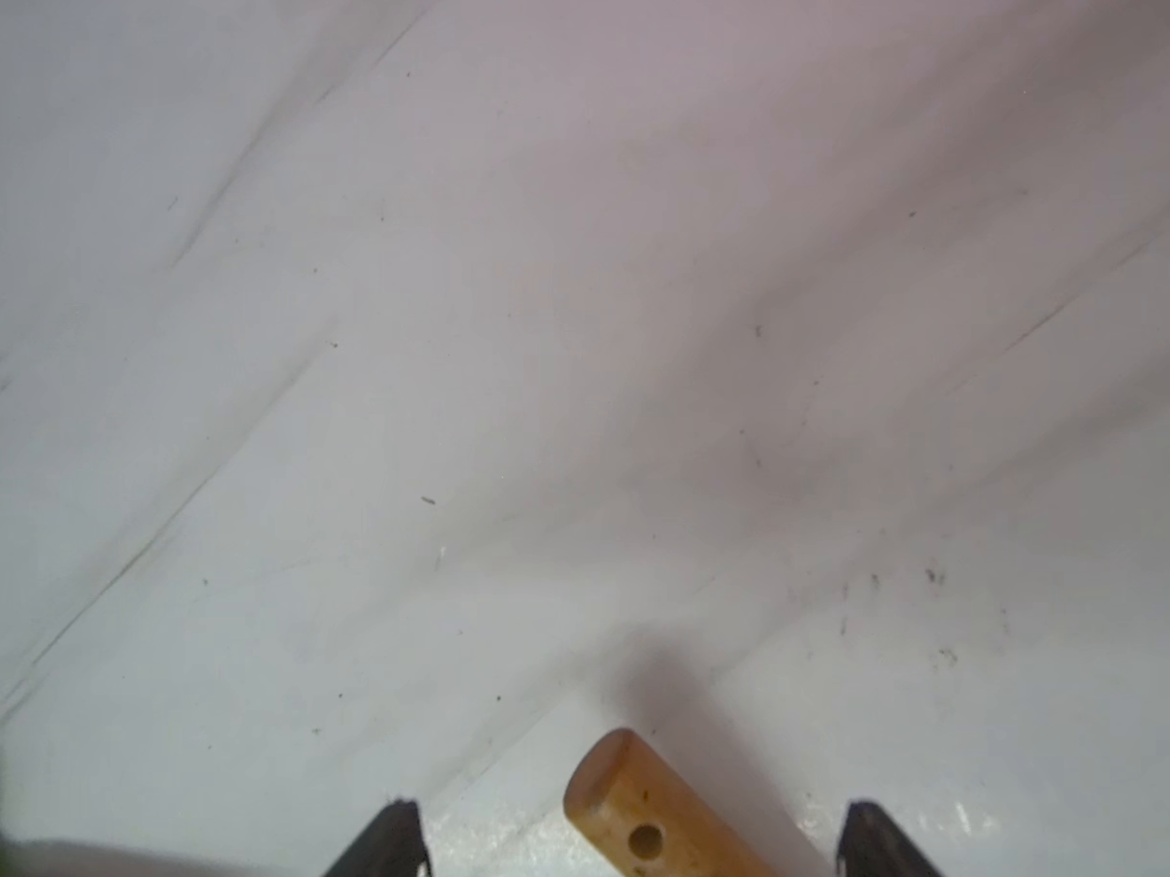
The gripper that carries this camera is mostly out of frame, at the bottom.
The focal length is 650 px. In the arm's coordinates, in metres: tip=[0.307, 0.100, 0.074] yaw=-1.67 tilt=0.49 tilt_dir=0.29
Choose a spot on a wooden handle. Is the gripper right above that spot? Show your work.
Wooden handle: pixel (637, 808)
Where the gripper would land: (682, 695)
Error right in the image ≈ -0.006 m
Error up in the image ≈ -0.014 m
Image right, in the arm's axes = (cos(yaw), sin(yaw)) = (cos(-1.67), sin(-1.67)) = (-0.099, -0.995)
Image up, in the arm's axes = (-sin(yaw), cos(yaw)) = (0.995, -0.099)
Move = error right × image right + error up × image up = -0.006 × (-0.099, -0.995) + (-0.014) × (0.995, -0.099) = (-0.013, 0.007) m
Target = tip + move = (0.307, 0.100) + (-0.013, 0.007) = (0.294, 0.107) m
Distance to move = √((-0.013)² + 0.007²) = 0.015 m
Lined up (within 0.02 m)? 0.015 < 0.02, so yes
